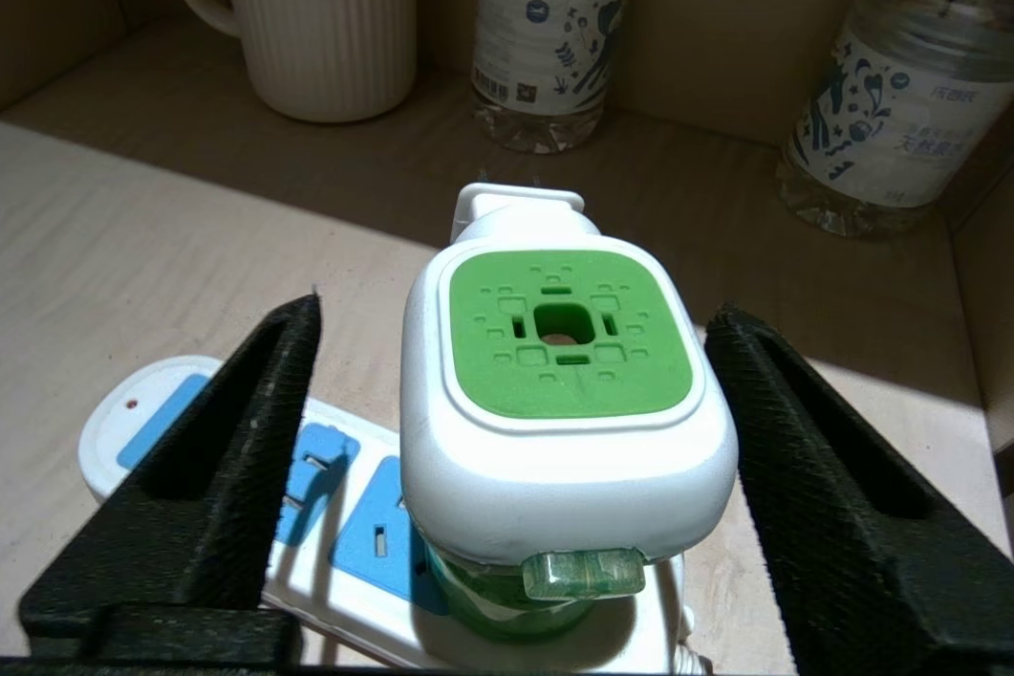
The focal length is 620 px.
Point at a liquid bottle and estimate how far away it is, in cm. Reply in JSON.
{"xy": [941, 48], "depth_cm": 22.0}
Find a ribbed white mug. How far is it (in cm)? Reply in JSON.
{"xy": [330, 36], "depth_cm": 28.9}
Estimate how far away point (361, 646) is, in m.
0.157
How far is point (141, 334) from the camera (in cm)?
23.3
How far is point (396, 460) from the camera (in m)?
0.170
